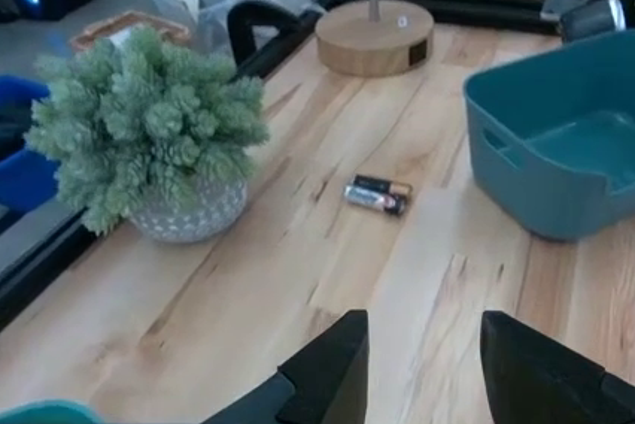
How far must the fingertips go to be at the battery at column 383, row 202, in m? About 0.280 metres from the battery at column 383, row 202.
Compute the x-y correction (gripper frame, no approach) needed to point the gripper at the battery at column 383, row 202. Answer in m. It's 0.011 metres to the left and 0.039 metres down in the gripper's frame.
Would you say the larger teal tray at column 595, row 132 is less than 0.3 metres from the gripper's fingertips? no
